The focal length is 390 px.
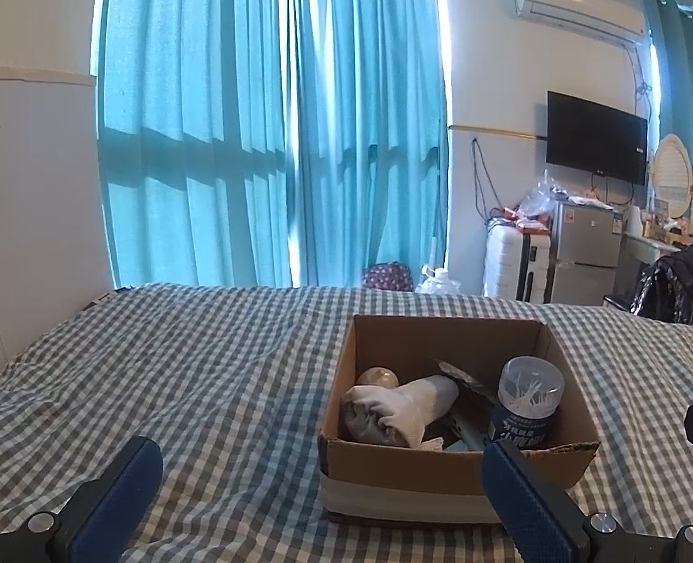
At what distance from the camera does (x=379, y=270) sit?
7.583 feet

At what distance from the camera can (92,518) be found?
0.055 metres

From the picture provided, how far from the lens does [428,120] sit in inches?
84.82

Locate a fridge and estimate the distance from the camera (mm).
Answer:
(587, 252), 1718 mm

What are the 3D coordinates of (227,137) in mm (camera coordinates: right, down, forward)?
(-447, -564, 1370)

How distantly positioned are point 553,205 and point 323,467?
195.4 centimetres

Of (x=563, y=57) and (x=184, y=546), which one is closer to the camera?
(x=184, y=546)

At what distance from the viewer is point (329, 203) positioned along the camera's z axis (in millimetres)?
2349

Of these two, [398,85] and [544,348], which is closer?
[544,348]

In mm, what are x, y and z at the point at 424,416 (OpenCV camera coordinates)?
(73, 123, 336)

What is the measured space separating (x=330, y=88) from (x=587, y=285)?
1.828m

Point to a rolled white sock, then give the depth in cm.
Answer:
(408, 403), 31.1 cm

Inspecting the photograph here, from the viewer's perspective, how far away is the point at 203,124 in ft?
3.951

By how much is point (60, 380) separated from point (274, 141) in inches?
69.77

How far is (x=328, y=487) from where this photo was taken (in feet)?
0.880

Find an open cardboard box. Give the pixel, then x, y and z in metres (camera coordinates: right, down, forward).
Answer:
[455,491], at (0.084, 0.152, 0.247)

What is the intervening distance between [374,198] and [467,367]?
2.031 meters

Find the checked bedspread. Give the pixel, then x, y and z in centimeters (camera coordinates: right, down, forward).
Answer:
[223, 378], at (-15.8, 12.3, 46.7)

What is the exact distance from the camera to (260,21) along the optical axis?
61.65 inches

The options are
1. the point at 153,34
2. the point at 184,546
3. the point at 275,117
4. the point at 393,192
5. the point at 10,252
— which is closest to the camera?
the point at 184,546

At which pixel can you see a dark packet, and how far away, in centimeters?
(465,381), 36.7 centimeters

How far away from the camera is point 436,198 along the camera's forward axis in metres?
2.268
